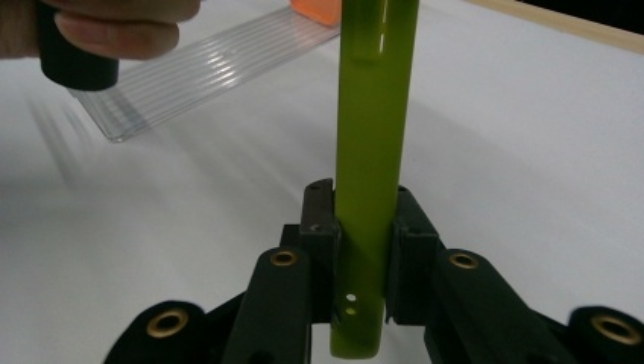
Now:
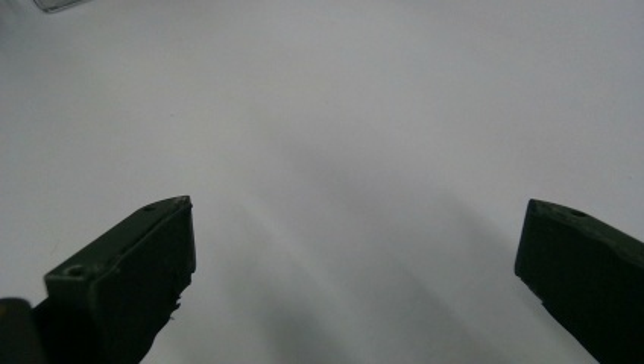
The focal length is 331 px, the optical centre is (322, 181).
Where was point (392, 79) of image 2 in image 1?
[492, 245]
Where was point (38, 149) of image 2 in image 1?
[111, 335]
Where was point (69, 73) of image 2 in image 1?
[137, 223]
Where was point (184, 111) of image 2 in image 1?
hidden
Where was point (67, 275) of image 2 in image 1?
on the gripper
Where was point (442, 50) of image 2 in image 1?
[538, 204]
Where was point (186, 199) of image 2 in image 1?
on the gripper
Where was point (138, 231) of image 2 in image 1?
on the gripper
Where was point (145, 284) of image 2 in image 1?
on the gripper
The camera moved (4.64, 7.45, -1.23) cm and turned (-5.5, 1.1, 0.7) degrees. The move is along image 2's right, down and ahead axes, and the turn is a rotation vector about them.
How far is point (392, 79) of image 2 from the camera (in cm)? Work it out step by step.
Same point in image 1: (492, 245)
Lens distortion: small
Without the rotation = (492, 245) rotated by (5.5, -1.1, -0.7) degrees = (482, 210)
Shift in y = 210 - 79 = 131 px
Pixels from centre = 210 - 181 = 29 px
Depth = (focal length * move down - pixels from centre * move ahead) / shift = (331 * 7.45 - 29 * (-1.23)) / 131 = (2465.95 - (-35.67)) / 131 = 2501.62 / 131 = 19.1 cm
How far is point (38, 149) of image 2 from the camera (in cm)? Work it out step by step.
Same point in image 1: (111, 335)
Lens distortion: small
Without the rotation = (111, 335) rotated by (5.5, -1.1, -0.7) degrees = (112, 302)
Shift in y = 302 - 149 = 153 px
Pixels from centre = 302 - 181 = 121 px
Depth = (focal length * move down - pixels from centre * move ahead) / shift = (331 * 7.45 - 121 * (-1.23)) / 153 = (2465.95 - (-148.83)) / 153 = 2614.78 / 153 = 17.1 cm
